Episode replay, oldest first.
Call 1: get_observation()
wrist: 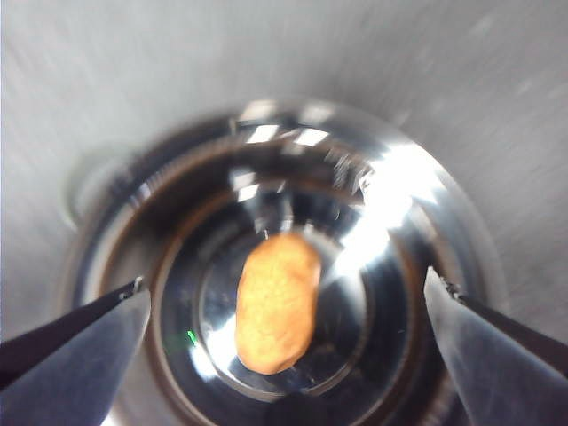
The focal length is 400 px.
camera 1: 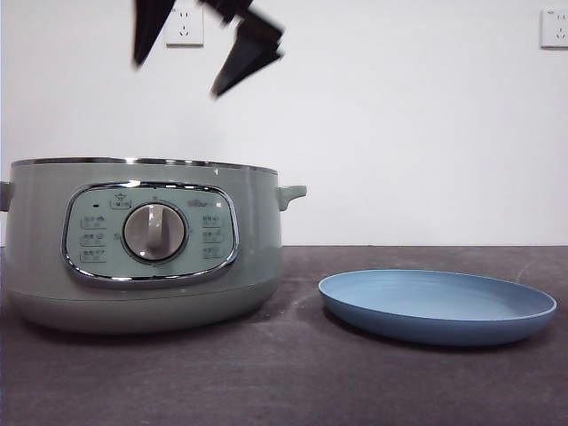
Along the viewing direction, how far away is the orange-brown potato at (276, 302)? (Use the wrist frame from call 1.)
24.2 cm
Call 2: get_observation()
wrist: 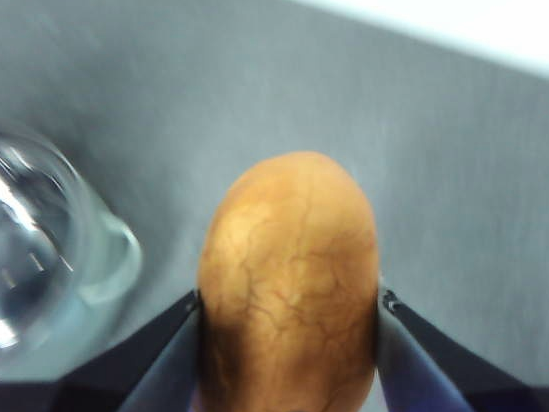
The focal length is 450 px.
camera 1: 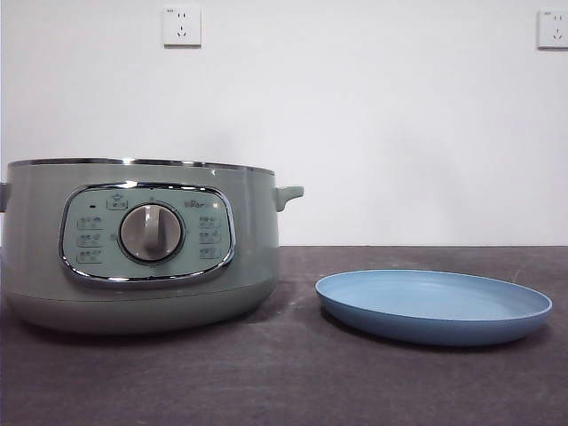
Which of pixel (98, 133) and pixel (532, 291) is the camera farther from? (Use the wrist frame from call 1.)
Pixel (98, 133)
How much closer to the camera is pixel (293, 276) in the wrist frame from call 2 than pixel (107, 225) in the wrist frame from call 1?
13.7 cm
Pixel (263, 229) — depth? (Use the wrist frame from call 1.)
32.2 cm
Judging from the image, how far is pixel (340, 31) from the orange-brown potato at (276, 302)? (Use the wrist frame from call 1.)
31.6 cm
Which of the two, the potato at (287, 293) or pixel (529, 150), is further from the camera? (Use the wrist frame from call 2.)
Pixel (529, 150)
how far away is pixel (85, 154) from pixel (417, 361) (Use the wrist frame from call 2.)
53.0 cm
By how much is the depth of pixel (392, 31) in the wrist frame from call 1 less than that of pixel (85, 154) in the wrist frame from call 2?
12.5 cm
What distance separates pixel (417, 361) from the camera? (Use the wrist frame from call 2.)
9.5 cm
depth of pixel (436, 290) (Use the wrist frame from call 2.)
51.3 cm
